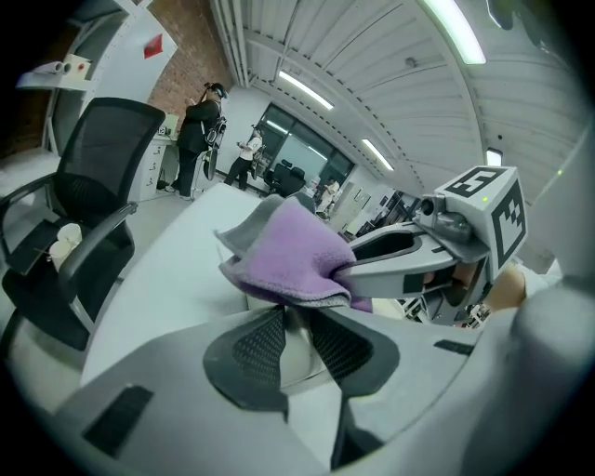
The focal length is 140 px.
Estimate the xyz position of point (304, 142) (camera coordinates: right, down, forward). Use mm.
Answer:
(193, -3083, 4105)

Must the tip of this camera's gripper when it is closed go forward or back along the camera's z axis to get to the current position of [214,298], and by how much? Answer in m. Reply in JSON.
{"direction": "forward", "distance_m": 0.049}

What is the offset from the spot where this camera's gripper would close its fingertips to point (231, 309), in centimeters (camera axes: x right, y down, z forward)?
(-9.5, 4.2, 5.3)

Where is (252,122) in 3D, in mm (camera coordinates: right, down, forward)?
(-1340, -3335, 3321)

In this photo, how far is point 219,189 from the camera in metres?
0.467

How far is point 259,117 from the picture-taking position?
331.0 centimetres

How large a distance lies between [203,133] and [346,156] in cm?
473.5

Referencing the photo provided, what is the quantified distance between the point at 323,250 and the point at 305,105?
5.004m

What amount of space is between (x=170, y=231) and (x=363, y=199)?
5.587 m

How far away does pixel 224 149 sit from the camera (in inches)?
134.56

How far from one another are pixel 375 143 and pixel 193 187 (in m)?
4.146

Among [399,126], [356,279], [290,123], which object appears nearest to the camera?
[356,279]

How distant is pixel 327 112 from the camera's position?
302.5 cm

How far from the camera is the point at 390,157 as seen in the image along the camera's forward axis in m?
3.119

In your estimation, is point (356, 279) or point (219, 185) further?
point (219, 185)

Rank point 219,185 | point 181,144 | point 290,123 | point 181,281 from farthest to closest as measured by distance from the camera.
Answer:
point 290,123 > point 181,144 > point 219,185 > point 181,281

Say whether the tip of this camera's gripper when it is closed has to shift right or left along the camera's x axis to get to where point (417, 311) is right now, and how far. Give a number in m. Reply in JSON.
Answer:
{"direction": "right", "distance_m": 2.621}

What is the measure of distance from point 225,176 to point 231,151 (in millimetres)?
766

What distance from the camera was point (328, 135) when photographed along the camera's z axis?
397.2 centimetres

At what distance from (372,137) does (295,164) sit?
2.458 metres

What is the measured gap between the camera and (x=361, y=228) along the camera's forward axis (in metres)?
5.838

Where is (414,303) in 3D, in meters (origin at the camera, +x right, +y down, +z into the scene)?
(2.381, 1.380, 2.260)

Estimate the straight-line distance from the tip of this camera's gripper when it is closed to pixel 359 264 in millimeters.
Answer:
53

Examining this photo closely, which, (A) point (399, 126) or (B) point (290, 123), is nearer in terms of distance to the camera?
(A) point (399, 126)

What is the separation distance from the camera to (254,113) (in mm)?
3203

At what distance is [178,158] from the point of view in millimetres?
1382

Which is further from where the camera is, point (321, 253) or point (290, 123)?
point (290, 123)
